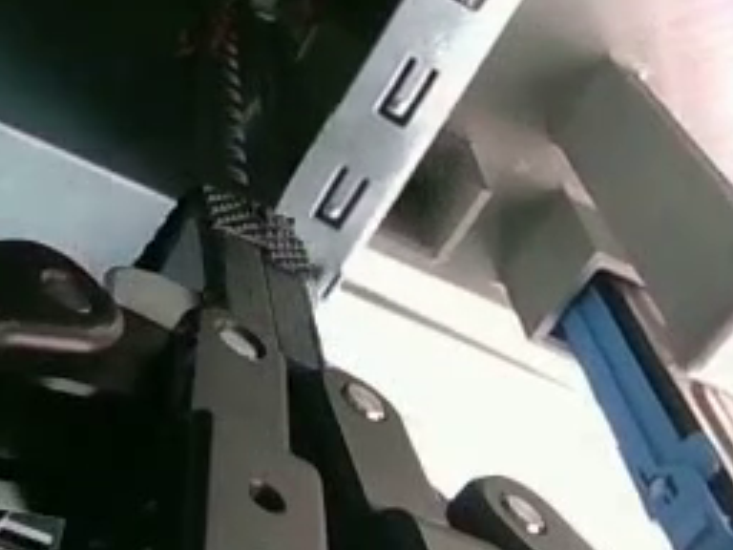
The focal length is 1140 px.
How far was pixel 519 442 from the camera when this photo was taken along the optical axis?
45.7cm

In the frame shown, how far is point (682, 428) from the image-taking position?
314 mm

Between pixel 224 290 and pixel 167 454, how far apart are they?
4.2 centimetres

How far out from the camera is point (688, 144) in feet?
1.069

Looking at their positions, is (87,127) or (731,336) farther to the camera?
(731,336)

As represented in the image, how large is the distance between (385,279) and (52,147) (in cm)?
21.8

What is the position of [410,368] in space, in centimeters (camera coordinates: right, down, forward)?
(1.5, 3.5, 43.3)

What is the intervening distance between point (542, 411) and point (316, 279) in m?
0.258

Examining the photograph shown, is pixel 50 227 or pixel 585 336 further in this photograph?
pixel 585 336

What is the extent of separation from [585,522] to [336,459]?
386 millimetres

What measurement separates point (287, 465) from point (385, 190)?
10.6cm

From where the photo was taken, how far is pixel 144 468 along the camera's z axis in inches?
4.21

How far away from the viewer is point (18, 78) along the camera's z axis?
0.220 metres

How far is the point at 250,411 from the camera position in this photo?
0.110m

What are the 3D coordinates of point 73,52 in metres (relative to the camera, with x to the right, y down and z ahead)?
(-0.064, -0.049, 0.246)

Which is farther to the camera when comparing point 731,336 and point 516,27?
point 516,27

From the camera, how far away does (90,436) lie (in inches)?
4.41

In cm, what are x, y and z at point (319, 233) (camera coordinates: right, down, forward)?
(-0.9, -0.7, 20.5)

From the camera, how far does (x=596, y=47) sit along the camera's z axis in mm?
373

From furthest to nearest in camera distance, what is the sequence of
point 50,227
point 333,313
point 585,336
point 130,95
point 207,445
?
point 333,313
point 585,336
point 130,95
point 50,227
point 207,445

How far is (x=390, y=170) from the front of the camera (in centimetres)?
20.0

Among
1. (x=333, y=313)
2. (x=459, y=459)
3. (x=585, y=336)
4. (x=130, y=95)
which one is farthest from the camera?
(x=459, y=459)

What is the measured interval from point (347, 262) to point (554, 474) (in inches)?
11.10
